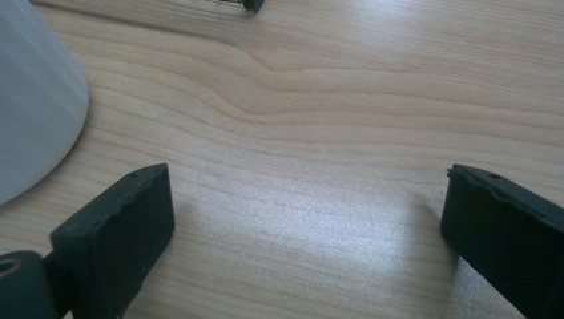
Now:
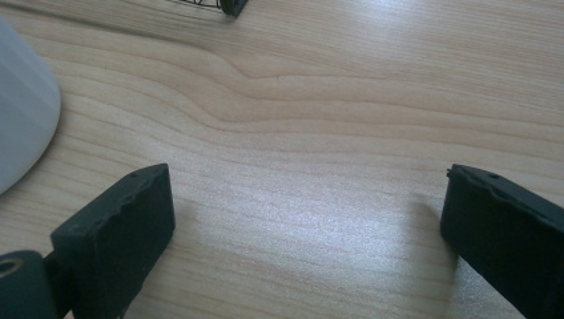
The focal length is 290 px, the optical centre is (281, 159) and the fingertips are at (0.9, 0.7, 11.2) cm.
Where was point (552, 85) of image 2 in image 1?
out of view
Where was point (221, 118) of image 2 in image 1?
[247, 110]
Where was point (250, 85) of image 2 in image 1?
[274, 78]
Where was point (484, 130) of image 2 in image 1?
[506, 122]
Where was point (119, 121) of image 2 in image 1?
[146, 113]
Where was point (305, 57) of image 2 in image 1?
[326, 51]
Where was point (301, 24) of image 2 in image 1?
[321, 19]
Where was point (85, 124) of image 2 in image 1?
[113, 116]
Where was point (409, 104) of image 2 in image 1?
[430, 96]
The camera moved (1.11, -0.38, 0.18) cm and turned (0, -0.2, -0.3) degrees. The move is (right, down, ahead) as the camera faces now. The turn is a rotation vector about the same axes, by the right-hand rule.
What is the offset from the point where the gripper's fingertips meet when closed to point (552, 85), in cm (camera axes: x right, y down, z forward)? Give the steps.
Same point in image 1: out of view, so can't triangulate
Depth by eye ~ 12.8 cm
Right of the camera = (x - centre x) * depth / focal length = (552 - 281) * 12.8 / 290 = 12.0 cm
Down from the camera = (y - centre y) * depth / focal length = (85 - 159) * 12.8 / 290 = -3.3 cm
From the fingertips = (right, down, depth) - fingertips = (12.0, -3.3, 12.8) - (0.9, 0.7, 11.2) = (11.1, -4.0, 1.6) cm
Between the fingers? no
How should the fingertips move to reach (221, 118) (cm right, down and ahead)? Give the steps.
Same point in image 1: (247, 110)
Lens distortion: small
Without the rotation = (247, 110) rotated by (0, 0.2, 0.3) degrees = (248, 110)
Shift in x = 248 - 221 = 27 px
Pixels from centre = 248 - 281 = -33 px
Depth = (focal length * move right - pixels from centre * move ahead) / shift = (290 * 1.11 - (-33) * 0.18) / 27 = (321.9 - (-5.94)) / 27 = 327.84 / 27 = 12.1 cm
Right of the camera = (x - centre x) * depth / focal length = (221 - 281) * 12.1 / 290 = -2.5 cm
Down from the camera = (y - centre y) * depth / focal length = (118 - 159) * 12.1 / 290 = -1.7 cm
From the fingertips = (right, down, depth) - fingertips = (-2.5, -1.7, 12.1) - (0.9, 0.7, 11.2) = (-3.4, -2.4, 0.9) cm
Between the fingers? no
